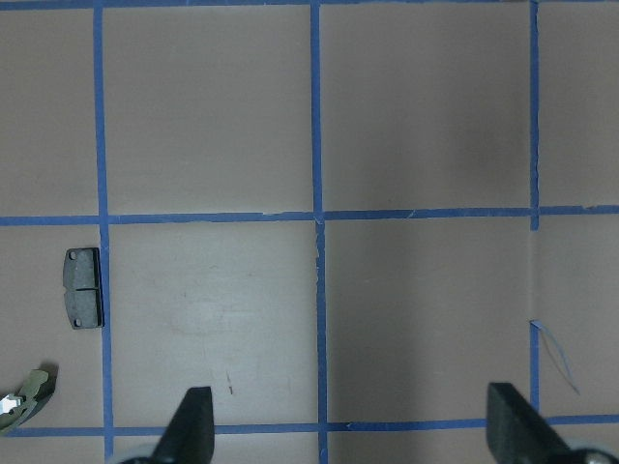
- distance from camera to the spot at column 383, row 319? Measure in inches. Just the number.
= 19.9
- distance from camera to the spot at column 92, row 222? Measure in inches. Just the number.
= 19.7
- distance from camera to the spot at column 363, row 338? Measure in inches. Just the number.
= 19.9
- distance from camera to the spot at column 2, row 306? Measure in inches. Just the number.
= 19.7
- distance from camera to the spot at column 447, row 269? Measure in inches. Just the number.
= 19.9
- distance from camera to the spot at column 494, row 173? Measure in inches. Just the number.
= 19.8
